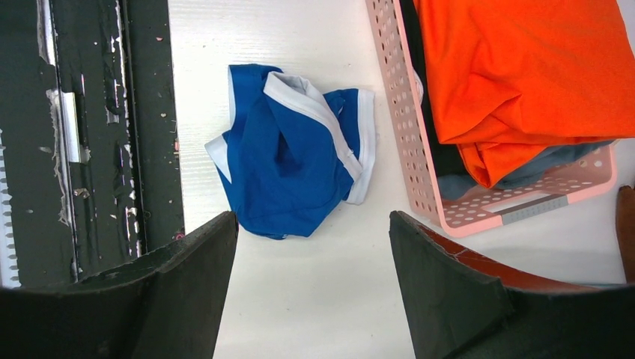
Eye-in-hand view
[request] Suppose the planner mirrors the frame horizontally. Which side, left or right, holds the orange garment at (530, 60)?
[reply] left
[request] After spinning the image a half circle, would the pink basket at (490, 209) lie left or right of centre?
[reply] left
[request] From which side should air be blown at the pink basket at (490, 209) to move it away from the photo's middle, left or right?
[reply] left
